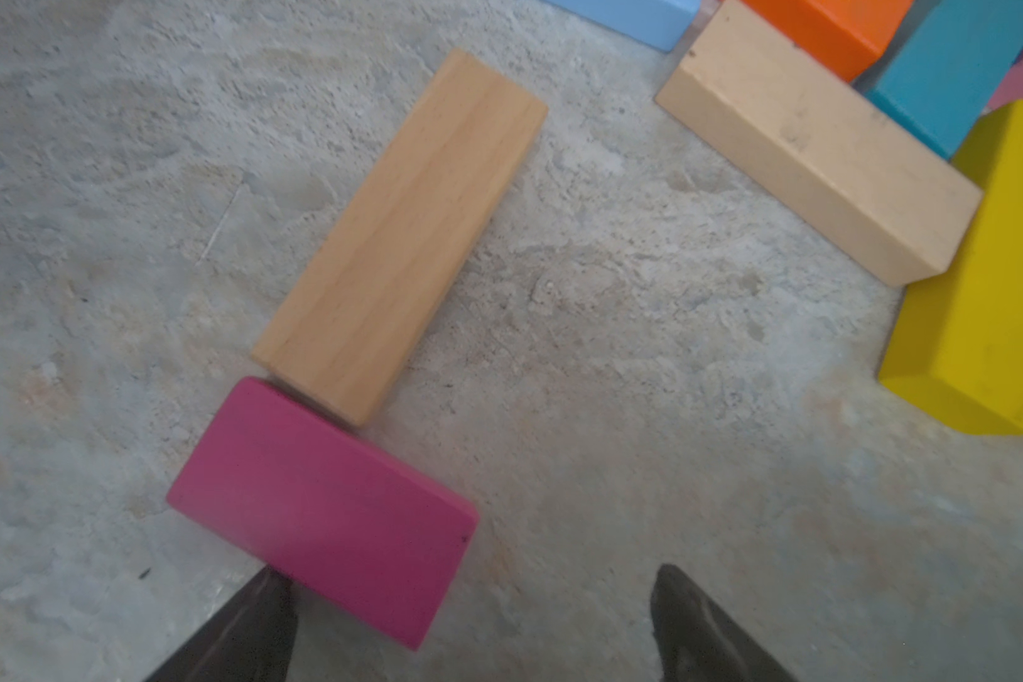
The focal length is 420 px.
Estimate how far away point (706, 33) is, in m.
0.120
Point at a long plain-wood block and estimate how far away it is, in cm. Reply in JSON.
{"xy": [843, 166], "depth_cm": 11.7}
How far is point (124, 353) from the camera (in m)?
0.104
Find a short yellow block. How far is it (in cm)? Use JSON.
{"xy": [969, 348], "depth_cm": 10.9}
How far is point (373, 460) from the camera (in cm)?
9.1
